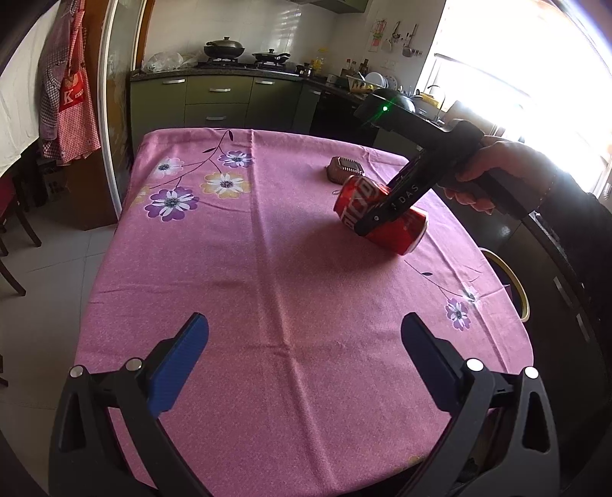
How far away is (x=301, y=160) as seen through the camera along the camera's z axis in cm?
42.9

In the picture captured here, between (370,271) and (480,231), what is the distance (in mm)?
764

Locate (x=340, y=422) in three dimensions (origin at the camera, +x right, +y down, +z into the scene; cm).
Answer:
(2.8, 13.1, 14.3)

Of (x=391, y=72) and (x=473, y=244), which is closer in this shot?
(x=473, y=244)

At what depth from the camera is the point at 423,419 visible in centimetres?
15.0

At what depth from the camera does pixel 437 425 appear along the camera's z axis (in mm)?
145

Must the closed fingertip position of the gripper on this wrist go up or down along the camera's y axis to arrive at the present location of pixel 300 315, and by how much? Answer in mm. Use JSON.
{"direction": "down", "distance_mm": 23}

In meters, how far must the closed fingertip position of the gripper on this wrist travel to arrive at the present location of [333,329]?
0.08

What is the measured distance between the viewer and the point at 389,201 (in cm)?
24.2

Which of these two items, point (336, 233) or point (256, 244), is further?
point (336, 233)

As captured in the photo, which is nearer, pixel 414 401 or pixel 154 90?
pixel 414 401

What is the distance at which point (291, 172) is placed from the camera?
38.7cm

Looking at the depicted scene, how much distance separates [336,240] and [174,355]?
9.37 inches

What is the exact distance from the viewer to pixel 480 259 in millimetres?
361

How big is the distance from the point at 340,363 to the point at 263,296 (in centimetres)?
9.1

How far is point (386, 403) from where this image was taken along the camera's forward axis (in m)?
0.16

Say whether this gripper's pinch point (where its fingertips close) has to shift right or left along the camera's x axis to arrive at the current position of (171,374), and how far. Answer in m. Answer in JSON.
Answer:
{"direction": "left", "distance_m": 0.050}

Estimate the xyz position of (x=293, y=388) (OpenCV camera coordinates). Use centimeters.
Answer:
(-0.8, 10.5, 15.7)

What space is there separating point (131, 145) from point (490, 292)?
198.4cm

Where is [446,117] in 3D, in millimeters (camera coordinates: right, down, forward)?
(908, -845, 1116)

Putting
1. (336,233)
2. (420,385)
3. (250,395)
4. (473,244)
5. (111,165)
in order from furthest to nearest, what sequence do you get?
(111,165) > (473,244) > (336,233) > (420,385) > (250,395)

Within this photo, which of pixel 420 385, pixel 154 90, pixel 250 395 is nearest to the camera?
pixel 250 395

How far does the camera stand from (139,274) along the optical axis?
18.6 centimetres

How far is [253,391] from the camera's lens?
14.8 centimetres

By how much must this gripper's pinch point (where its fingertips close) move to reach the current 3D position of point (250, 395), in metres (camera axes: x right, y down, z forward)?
(-0.038, 0.071, 0.015)

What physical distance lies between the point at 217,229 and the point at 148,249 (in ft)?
0.27

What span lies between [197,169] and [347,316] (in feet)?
1.01
